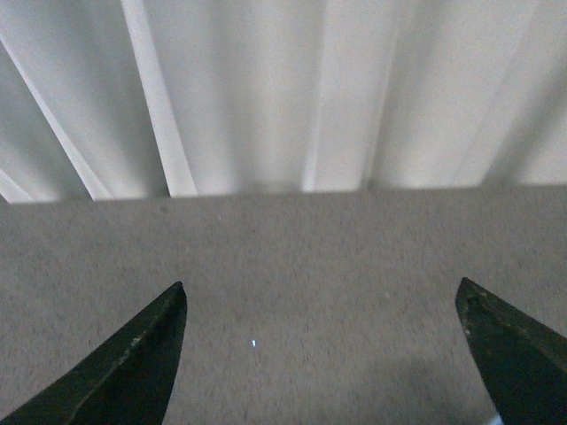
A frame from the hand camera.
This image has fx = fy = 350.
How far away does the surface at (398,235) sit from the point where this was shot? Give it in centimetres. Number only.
49.7
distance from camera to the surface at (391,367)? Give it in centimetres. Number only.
37.2
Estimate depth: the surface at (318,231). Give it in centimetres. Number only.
50.3
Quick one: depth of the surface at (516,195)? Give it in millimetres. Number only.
554
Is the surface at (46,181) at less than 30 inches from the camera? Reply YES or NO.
YES
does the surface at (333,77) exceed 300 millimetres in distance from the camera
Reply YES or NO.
YES
